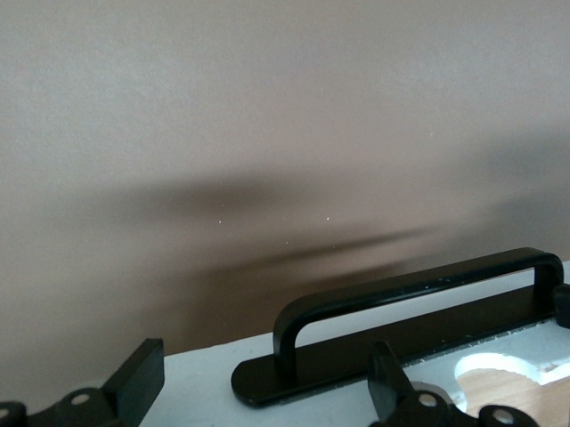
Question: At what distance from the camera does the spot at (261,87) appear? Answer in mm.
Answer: Maybe 267 mm.

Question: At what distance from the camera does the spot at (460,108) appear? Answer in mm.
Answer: Maybe 328 mm.

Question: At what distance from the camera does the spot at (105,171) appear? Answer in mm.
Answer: Maybe 247 mm.

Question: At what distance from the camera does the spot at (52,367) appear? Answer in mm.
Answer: Maybe 266 mm.

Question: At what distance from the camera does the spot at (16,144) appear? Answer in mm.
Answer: Maybe 227 mm.

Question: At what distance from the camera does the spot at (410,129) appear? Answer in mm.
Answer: Maybe 316 mm.

